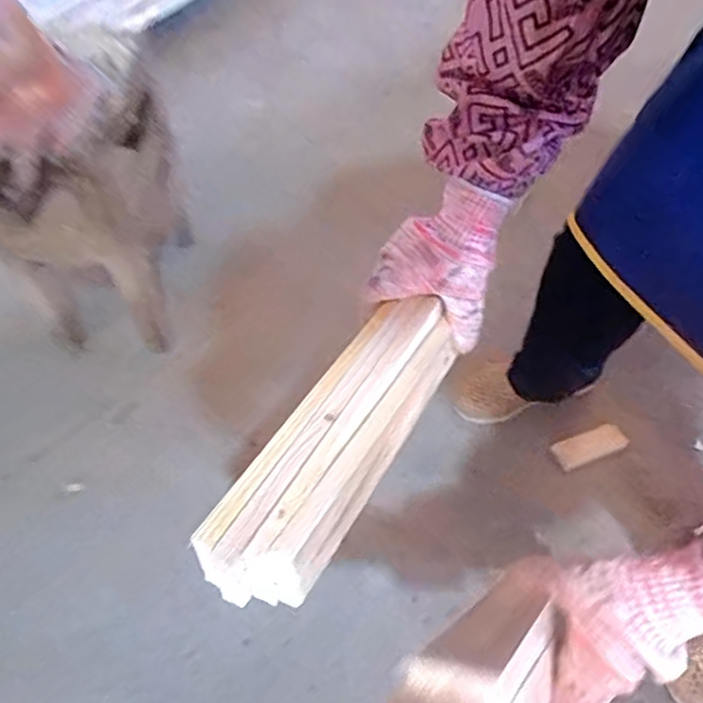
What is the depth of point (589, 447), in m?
0.852
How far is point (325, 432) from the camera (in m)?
0.372
